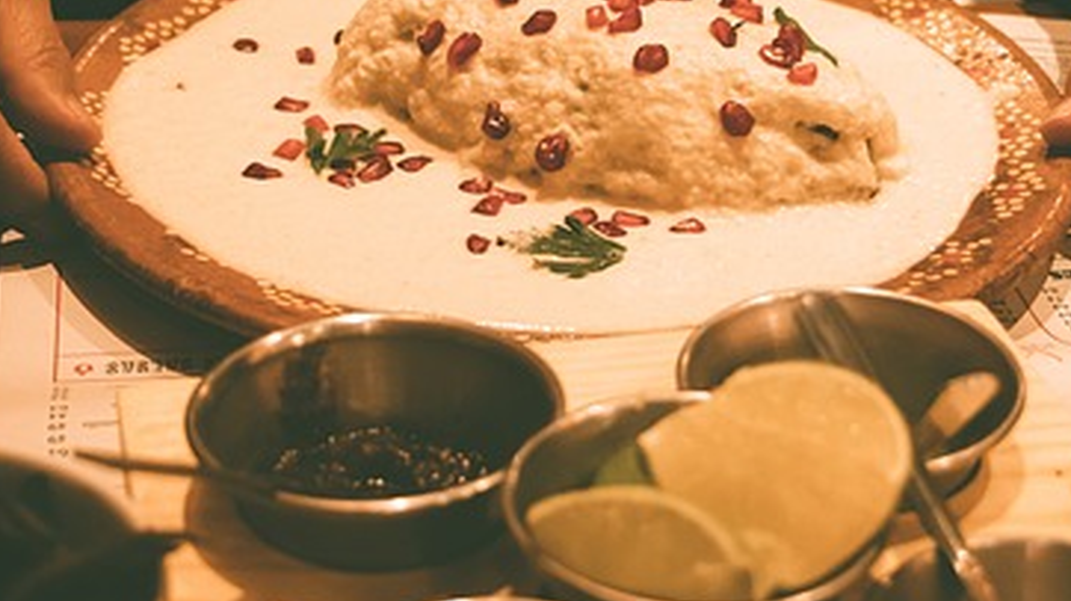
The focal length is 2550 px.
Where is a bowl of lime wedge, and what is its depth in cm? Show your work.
Location: (717, 516)
Opposite edges: (516, 540), (900, 492)
Size in pixels = sqrt((900 - 516)^2 + (540 - 492)^2) = 387 px
Real size ≈ 7.4 cm
Distance from the camera = focal length * real size / size in pixels = 2550 * 7.4 / 387 = 48.8 cm
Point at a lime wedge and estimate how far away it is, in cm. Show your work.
Location: (788, 466)
Opposite edges: (640, 442), (906, 478)
Size in pixels = sqrt((906 - 640)^2 + (478 - 442)^2) = 268 px
Real size ≈ 5.2 cm
Distance from the camera = focal length * real size / size in pixels = 2550 * 5.2 / 268 = 49.5 cm
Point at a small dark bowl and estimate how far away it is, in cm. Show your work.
Location: (374, 395)
Opposite edges: (187, 439), (554, 418)
Size in pixels = sqrt((554 - 187)^2 + (439 - 418)^2) = 368 px
Real size ≈ 7.8 cm
Distance from the camera = focal length * real size / size in pixels = 2550 * 7.8 / 368 = 54.0 cm
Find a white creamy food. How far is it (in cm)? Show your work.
Location: (477, 220)
Opposite edges: (105, 149), (974, 193)
Size in pixels = sqrt((974 - 105)^2 + (193 - 149)^2) = 870 px
Real size ≈ 24.6 cm
Distance from the camera = focal length * real size / size in pixels = 2550 * 24.6 / 870 = 72.1 cm
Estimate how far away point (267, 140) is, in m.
0.751
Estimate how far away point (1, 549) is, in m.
0.459
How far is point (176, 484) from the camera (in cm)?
54.0
